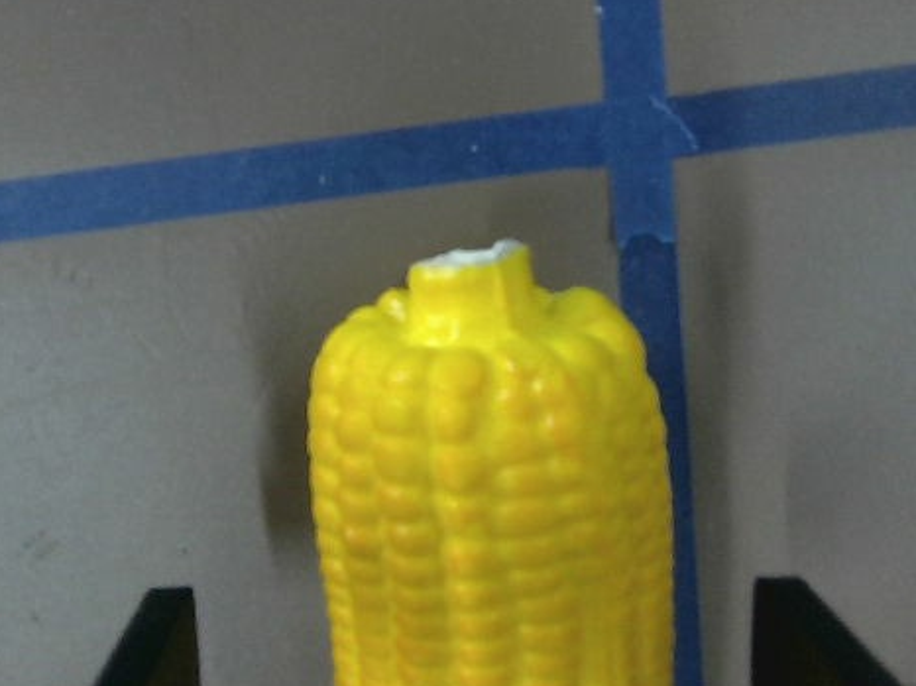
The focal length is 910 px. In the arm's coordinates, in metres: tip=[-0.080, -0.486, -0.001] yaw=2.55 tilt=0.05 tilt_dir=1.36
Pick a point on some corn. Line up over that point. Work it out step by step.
Corn: at (490, 458)
Where the gripper would land: (467, 592)
Error right in the picture ≈ 0.000 m
Error up in the picture ≈ 0.042 m
Picture right, in the arm's axes = (cos(yaw), sin(yaw)) = (cos(2.55), sin(2.55)) = (-0.830, 0.558)
Picture up, in the arm's axes = (-sin(yaw), cos(yaw)) = (-0.558, -0.830)
Move = error right × picture right + error up × picture up = 0.000 × (-0.830, 0.558) + 0.042 × (-0.558, -0.830) = (-0.023, -0.035) m
New position = tip + move = (-0.080, -0.486) + (-0.023, -0.035) = (-0.103, -0.521) m
Distance to move = √((-0.023)² + (-0.035)²) = 0.042 m
Already lined up (within 0.02 m)? 0.042 ≥ 0.02, so no
